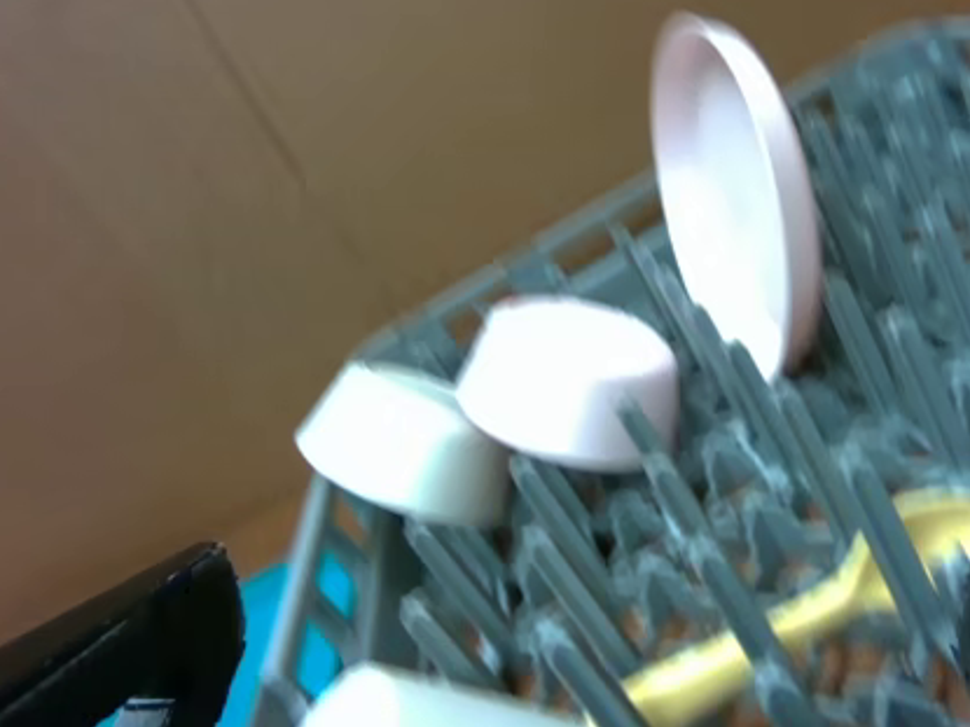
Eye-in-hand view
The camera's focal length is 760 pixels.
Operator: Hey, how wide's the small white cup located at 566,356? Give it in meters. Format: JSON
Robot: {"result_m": 0.108}
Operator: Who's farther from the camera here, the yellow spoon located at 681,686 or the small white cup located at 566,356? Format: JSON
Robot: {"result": "small white cup"}
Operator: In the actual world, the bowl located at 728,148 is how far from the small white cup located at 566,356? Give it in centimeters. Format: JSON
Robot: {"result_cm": 14.9}
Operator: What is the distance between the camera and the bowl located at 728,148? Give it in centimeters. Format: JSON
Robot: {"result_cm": 41.6}
